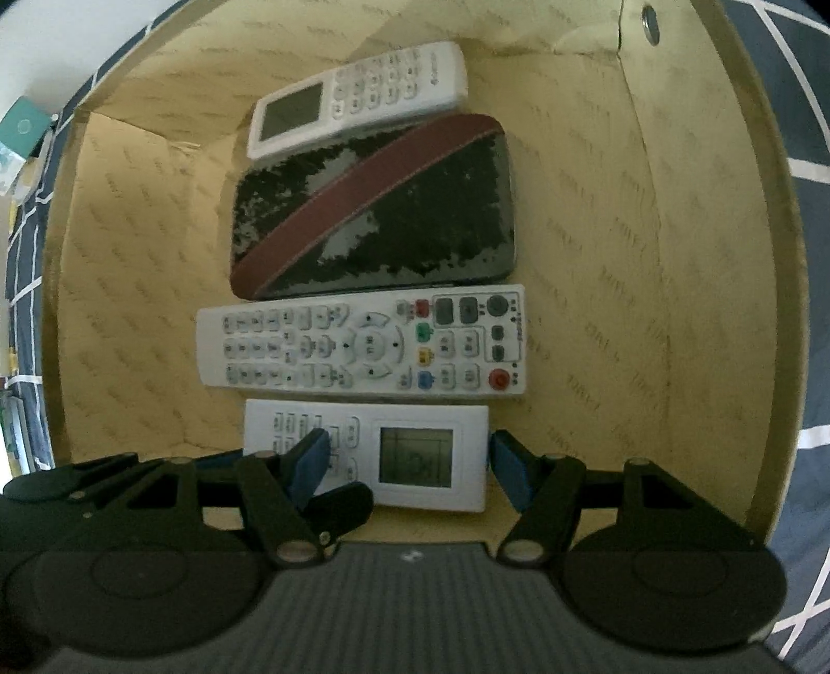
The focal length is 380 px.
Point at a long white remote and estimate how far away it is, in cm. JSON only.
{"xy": [363, 345], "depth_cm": 16.5}
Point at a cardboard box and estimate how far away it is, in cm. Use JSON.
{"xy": [675, 260], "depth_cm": 12.9}
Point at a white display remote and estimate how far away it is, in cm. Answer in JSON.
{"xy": [358, 96], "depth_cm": 16.3}
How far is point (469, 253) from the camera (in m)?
0.152
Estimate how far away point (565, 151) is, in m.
0.153
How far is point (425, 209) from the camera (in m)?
0.155
